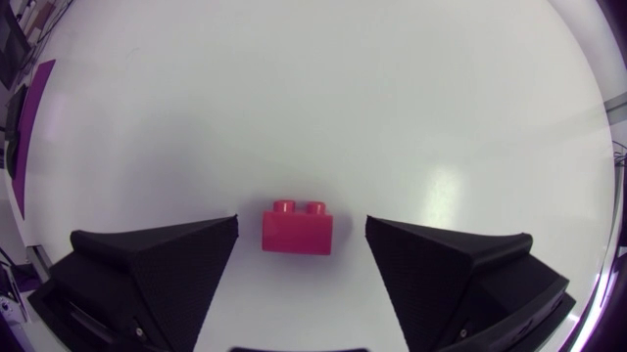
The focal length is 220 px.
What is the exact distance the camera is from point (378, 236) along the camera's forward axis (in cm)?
9.2

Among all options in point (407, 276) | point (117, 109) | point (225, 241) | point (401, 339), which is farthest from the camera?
point (117, 109)

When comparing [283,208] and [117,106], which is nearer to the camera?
[283,208]

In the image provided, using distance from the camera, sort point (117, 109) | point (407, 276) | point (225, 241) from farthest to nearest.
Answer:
point (117, 109)
point (225, 241)
point (407, 276)

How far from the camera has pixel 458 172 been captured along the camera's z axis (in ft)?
0.419

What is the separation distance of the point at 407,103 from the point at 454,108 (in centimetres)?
4.1

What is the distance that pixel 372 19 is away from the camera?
144 mm

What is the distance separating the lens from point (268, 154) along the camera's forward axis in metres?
0.134

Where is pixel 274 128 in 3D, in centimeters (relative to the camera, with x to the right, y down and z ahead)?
(-1.8, -2.2, 13.6)

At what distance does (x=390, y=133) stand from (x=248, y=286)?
134 mm

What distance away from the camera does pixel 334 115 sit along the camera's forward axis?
0.136 metres

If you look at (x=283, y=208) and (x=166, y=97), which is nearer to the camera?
(x=283, y=208)

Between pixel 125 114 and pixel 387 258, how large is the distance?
21.7cm

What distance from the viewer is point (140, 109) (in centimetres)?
14.4

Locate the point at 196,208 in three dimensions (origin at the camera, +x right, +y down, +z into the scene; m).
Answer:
(-0.071, 0.029, 0.132)

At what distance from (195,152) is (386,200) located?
0.127m

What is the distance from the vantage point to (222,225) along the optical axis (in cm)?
9.2

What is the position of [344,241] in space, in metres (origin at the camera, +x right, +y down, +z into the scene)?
(0.024, 0.046, 0.126)

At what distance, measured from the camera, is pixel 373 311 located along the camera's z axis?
0.119 m

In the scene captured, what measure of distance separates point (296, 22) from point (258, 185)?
4.88 inches

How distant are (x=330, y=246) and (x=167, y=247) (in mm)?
78

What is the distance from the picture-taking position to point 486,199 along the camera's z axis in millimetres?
124

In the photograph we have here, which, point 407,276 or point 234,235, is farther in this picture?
point 234,235
